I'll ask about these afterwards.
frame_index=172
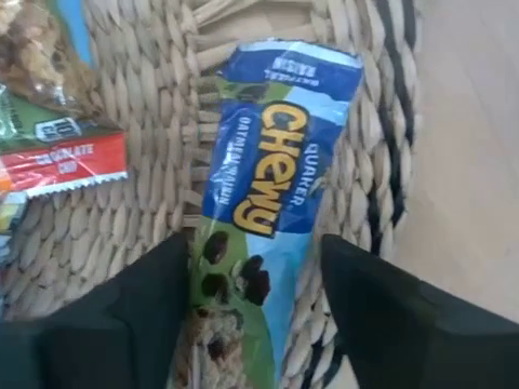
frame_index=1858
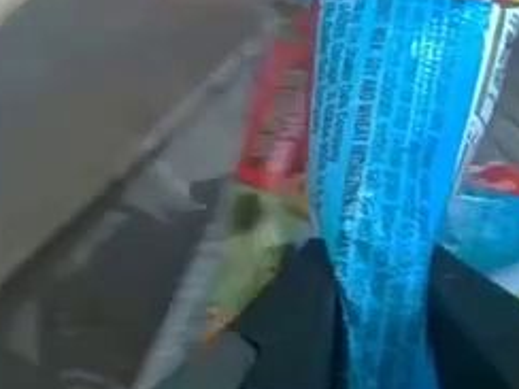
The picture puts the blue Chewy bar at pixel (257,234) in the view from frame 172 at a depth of 3in.
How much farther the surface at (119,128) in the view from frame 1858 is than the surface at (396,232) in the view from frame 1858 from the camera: 3in.
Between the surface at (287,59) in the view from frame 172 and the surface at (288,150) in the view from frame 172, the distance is 1in.
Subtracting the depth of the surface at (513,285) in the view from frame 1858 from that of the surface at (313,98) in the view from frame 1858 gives -1in.
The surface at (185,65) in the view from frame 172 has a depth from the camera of 4in.
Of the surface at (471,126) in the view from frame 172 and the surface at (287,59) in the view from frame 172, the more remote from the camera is the surface at (471,126) in the view from frame 172.
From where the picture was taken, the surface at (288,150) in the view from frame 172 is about 3in away.
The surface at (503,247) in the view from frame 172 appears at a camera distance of 5in.
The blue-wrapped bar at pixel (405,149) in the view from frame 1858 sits 4in from the camera.
